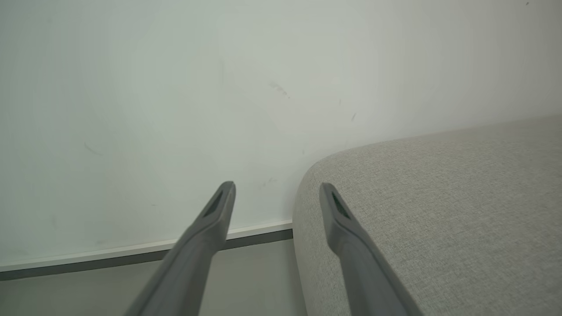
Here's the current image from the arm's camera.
Q: The point at (386, 160) is how far from the camera, in centimetres?
A: 29.5 cm
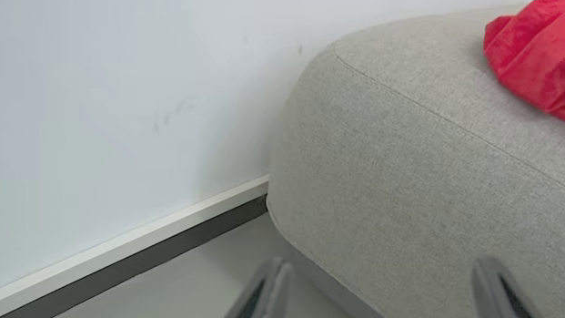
Q: The point at (418, 40) is how far from the camera, in centimetres?
A: 44.6 cm
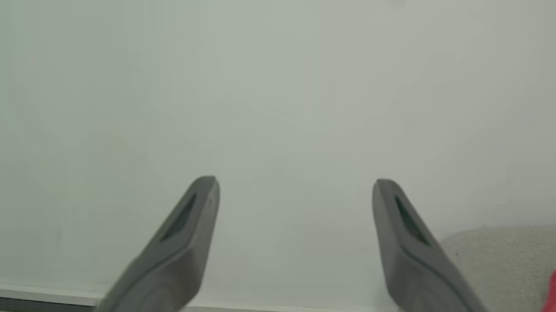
Q: The point at (71, 235) is how far from the camera, in centimetres?
A: 71.6 cm
